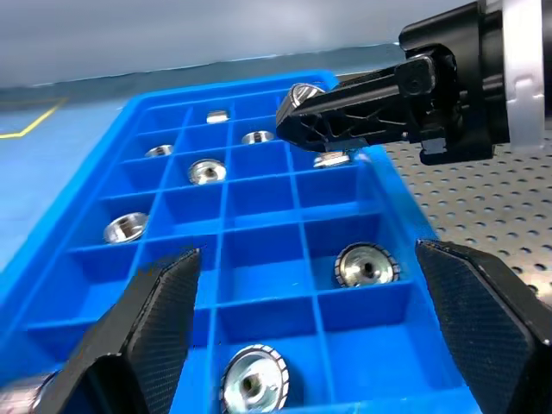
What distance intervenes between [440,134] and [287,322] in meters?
0.12

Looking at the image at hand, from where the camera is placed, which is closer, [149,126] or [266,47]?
[149,126]

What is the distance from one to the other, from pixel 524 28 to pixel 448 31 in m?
0.03

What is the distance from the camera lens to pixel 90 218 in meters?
0.25

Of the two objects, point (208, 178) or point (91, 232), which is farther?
point (208, 178)

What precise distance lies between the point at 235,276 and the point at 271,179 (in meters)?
0.08

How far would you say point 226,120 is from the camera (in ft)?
1.21

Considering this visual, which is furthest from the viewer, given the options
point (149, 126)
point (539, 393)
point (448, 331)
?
point (149, 126)

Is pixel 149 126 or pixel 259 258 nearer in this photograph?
pixel 259 258

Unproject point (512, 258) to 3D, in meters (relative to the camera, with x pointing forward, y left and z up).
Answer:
(0.240, -0.169, -0.035)

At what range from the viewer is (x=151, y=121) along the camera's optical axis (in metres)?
0.38

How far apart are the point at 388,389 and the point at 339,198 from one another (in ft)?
0.48

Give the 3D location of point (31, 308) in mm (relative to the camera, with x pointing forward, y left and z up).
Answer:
(181, 131, -54)

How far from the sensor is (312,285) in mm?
190

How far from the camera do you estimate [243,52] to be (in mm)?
620

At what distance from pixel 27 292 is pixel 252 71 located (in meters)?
0.50

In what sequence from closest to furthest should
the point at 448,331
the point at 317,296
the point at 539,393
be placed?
1. the point at 539,393
2. the point at 448,331
3. the point at 317,296

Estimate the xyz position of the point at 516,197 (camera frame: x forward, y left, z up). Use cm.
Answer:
(29.2, -20.9, 0.9)

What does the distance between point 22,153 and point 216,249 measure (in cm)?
37.8

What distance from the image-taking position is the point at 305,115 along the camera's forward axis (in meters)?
0.17

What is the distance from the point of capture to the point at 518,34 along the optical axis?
0.379 ft

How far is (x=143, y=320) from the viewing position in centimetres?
6.7

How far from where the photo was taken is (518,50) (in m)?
0.12
